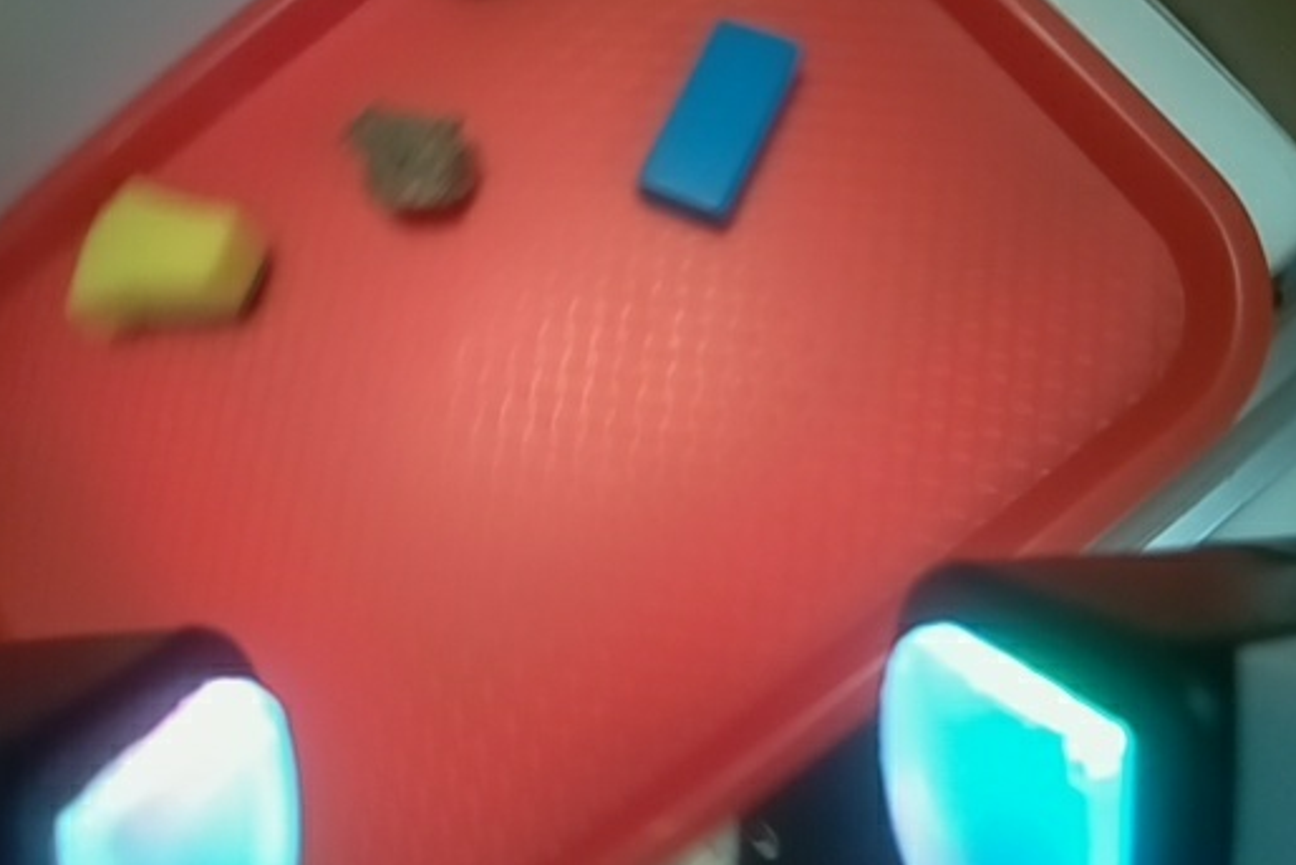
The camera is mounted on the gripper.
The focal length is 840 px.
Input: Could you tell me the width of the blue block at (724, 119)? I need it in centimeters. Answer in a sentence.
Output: For the blue block at (724, 119), the width is 3 centimeters.
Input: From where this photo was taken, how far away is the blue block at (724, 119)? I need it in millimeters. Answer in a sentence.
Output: Relative to the camera, the blue block at (724, 119) sits at a depth of 256 millimeters.
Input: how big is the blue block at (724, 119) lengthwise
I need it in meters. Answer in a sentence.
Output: Measured end to end, the blue block at (724, 119) is approximately 0.06 meters.
